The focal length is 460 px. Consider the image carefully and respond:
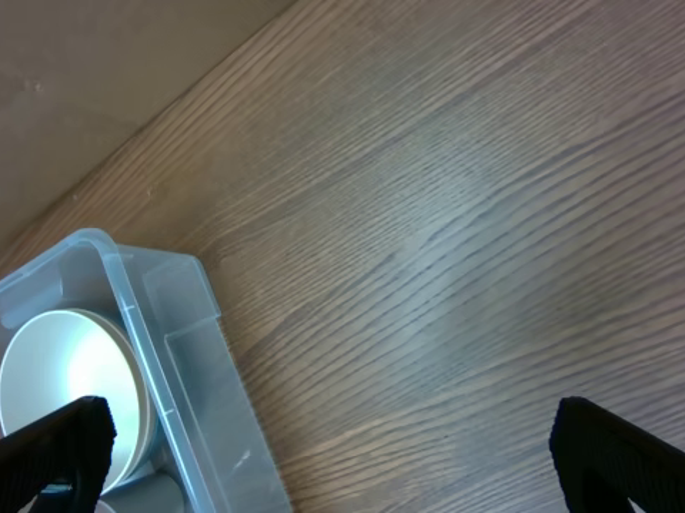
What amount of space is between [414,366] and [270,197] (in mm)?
205

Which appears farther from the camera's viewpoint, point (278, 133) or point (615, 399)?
point (278, 133)

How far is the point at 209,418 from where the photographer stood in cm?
38.8

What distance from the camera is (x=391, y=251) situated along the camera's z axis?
1.334 feet

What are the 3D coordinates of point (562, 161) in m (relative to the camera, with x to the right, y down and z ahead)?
(0.170, -0.073, 0.363)

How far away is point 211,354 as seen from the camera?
17.42 inches

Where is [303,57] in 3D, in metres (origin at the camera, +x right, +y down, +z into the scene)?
(-0.037, -0.186, 0.430)

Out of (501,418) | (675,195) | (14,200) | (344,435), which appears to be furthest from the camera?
(14,200)

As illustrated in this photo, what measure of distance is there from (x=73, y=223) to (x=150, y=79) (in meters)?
0.21

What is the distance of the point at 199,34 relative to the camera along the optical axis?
1.341ft

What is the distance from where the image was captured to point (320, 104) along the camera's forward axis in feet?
1.40

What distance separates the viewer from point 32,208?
0.52 meters

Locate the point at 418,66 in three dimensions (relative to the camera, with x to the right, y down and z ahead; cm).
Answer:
(6.5, -16.3, 39.7)

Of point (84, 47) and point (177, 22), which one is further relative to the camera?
point (177, 22)

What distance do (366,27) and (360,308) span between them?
0.822 ft

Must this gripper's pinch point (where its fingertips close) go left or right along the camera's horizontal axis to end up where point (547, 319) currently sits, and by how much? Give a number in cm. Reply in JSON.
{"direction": "right", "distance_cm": 16.4}

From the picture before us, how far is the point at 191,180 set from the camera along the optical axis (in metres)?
0.47

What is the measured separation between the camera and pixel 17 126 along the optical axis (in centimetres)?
39.2

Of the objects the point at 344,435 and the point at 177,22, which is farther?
the point at 344,435

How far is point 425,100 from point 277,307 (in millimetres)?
230

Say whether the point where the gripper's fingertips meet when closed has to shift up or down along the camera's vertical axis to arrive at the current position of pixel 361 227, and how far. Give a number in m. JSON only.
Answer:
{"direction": "up", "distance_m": 0.061}

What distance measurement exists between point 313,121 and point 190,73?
0.14 meters

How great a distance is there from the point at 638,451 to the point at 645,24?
38.2 centimetres

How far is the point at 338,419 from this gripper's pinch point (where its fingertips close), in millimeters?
347

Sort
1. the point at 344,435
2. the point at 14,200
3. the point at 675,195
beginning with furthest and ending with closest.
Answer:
the point at 14,200
the point at 344,435
the point at 675,195

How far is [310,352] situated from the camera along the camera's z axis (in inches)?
17.00

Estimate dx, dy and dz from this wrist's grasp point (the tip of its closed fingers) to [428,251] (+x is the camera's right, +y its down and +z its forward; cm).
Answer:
(7.7, -3.9, 30.1)
